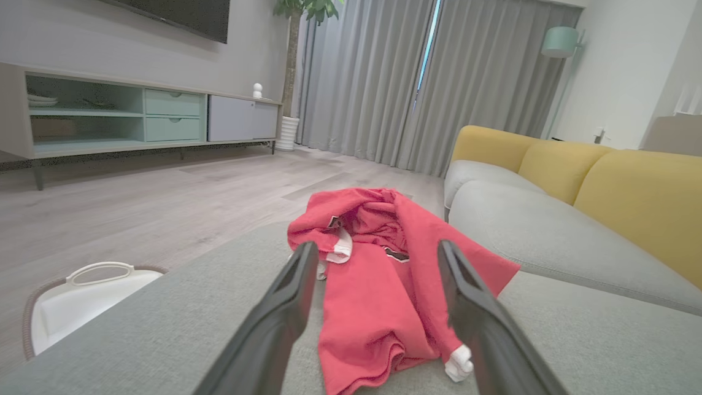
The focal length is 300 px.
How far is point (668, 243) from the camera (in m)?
0.890
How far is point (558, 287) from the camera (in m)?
0.444
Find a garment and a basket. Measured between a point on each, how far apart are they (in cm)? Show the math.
Garment: pixel (381, 281), depth: about 26.4 cm
Basket: pixel (88, 292), depth: about 60.7 cm
Gap in the image plane: about 61.8 cm
Depth gap = 60.7 - 26.4 = 34.3 cm
Total distance = sqrt(gap in the image plane^2 + depth gap^2) = sqrt(61.8^2 + 34.3^2) = 70.7 cm
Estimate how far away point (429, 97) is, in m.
3.466
